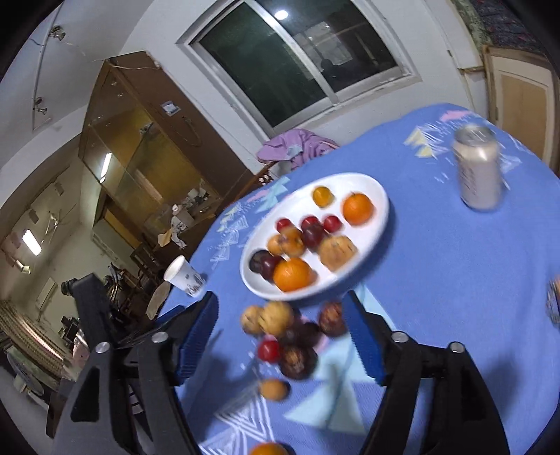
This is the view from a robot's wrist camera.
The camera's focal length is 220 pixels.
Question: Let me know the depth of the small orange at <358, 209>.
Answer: That's 11.0 inches.

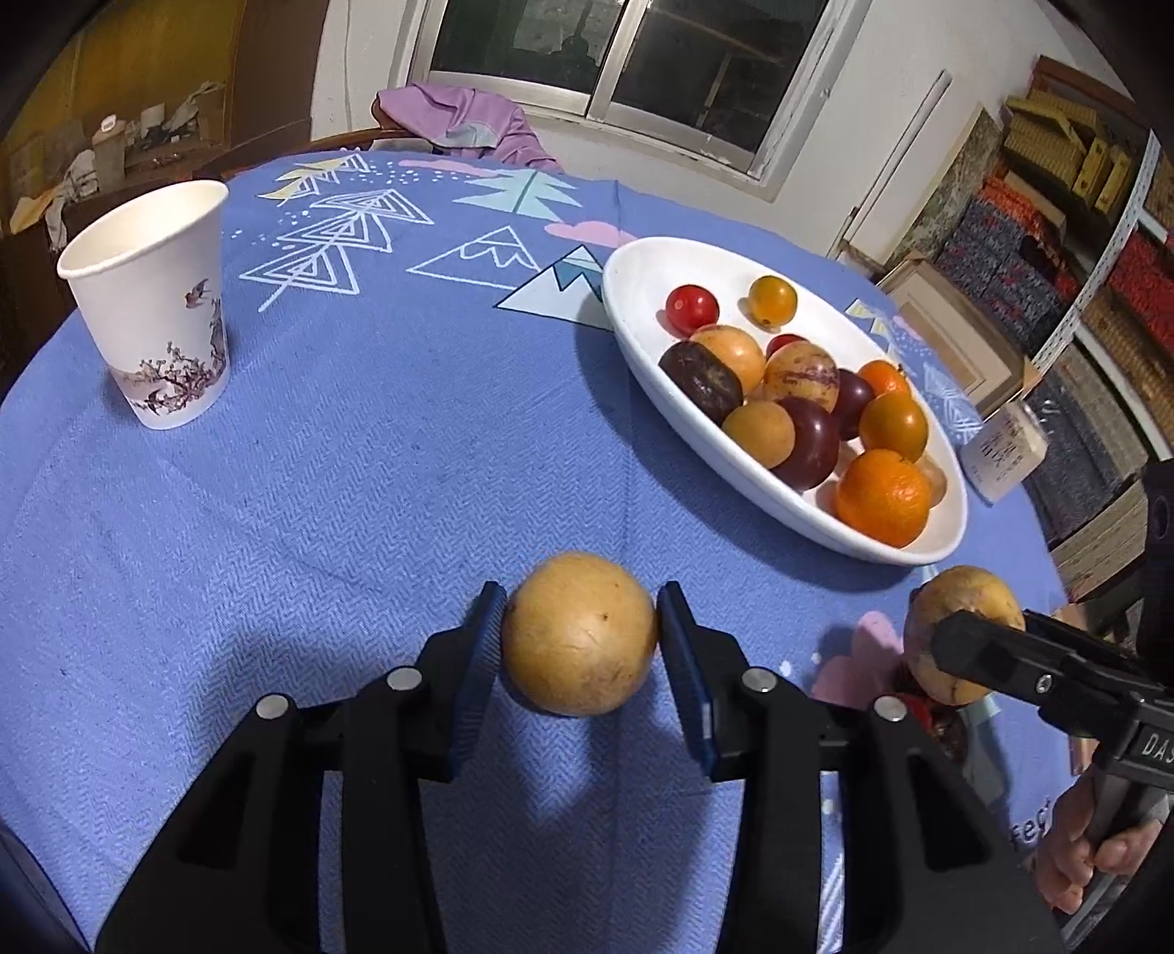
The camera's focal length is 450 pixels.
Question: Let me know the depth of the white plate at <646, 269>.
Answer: That's 9.7 inches.

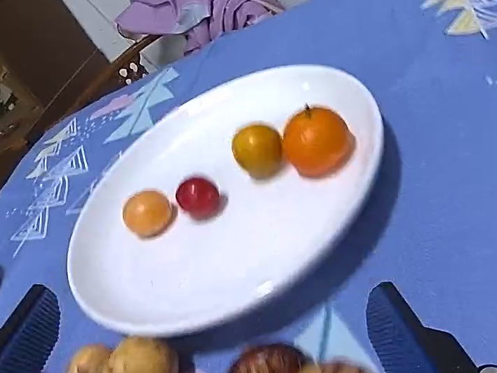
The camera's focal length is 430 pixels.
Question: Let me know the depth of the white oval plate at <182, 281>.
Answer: That's 11.3 inches.

